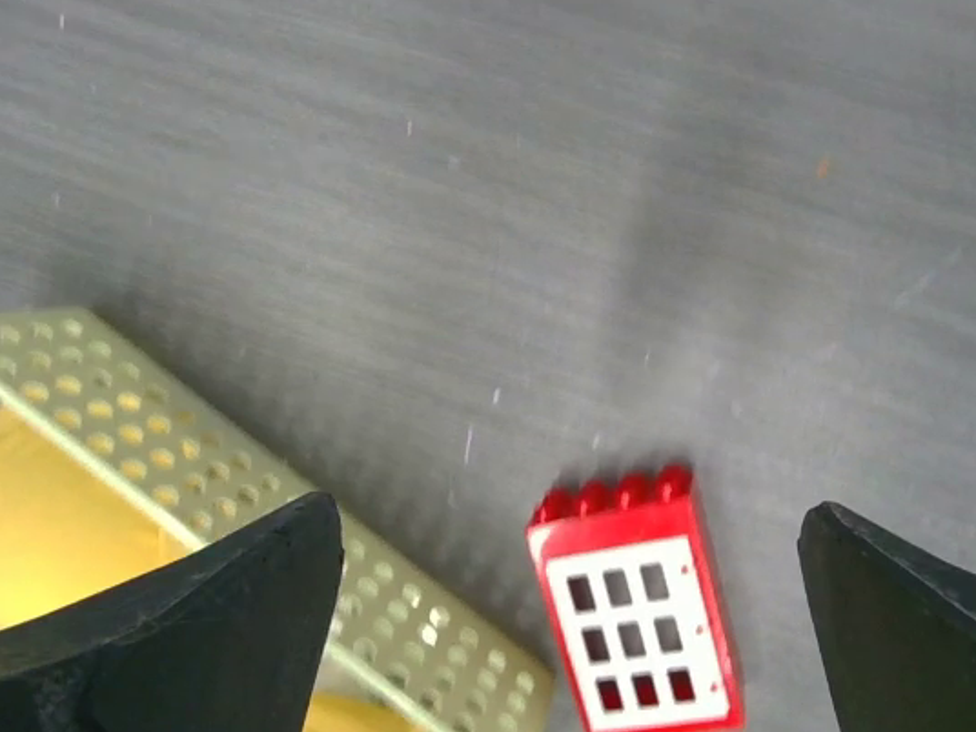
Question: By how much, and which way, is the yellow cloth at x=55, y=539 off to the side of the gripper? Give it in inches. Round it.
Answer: Should be 8 in left.

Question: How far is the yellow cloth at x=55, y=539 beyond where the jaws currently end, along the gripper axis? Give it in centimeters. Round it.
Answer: 9 cm or so.

